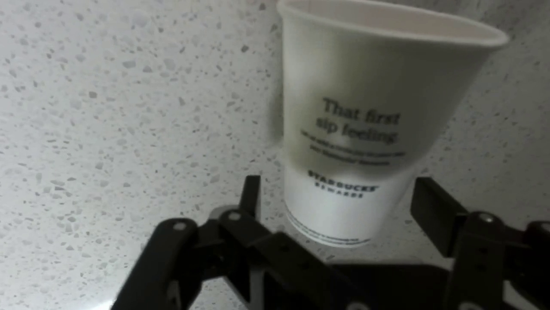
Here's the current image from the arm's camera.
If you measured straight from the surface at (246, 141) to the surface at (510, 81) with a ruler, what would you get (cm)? About 15.0 centimetres apart.
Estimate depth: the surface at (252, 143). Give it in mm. 170 millimetres, roughly.
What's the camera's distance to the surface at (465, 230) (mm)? About 105 millimetres from the camera.
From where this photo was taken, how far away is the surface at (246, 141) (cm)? I'd estimate 16.9 centimetres.
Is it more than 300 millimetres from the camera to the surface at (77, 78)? nope
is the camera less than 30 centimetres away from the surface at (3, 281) yep
